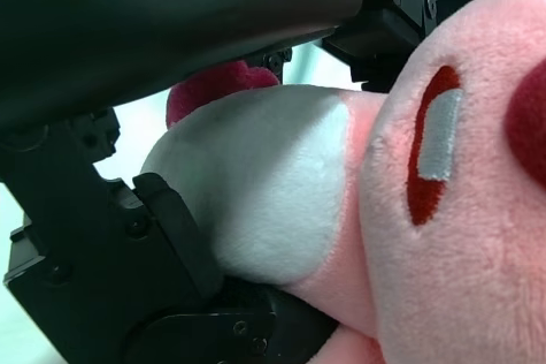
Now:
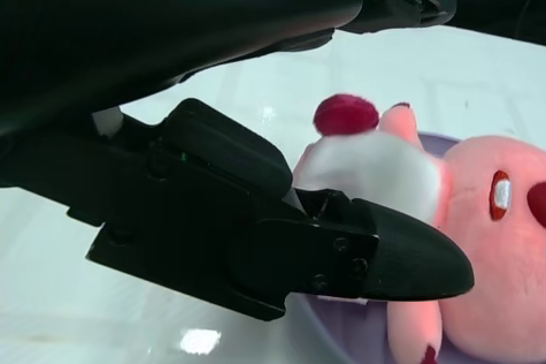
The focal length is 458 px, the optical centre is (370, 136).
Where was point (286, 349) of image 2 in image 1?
out of view
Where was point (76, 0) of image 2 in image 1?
on the gripper
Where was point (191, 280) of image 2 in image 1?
on the gripper
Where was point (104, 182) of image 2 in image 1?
on the gripper
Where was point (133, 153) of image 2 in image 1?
on the gripper
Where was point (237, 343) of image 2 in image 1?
out of view
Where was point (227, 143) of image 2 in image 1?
on the gripper
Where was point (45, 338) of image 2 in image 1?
out of view
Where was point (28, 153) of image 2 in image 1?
on the gripper
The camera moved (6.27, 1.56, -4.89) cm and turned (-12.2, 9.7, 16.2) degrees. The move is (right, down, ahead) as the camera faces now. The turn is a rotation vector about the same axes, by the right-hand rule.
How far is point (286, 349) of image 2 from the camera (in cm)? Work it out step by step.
Same point in image 1: out of view, so can't triangulate
Estimated depth ≈ 23.5 cm
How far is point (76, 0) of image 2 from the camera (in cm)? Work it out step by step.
Same point in image 1: it moves with the camera, so can't triangulate
Estimated depth ≈ 5.7 cm
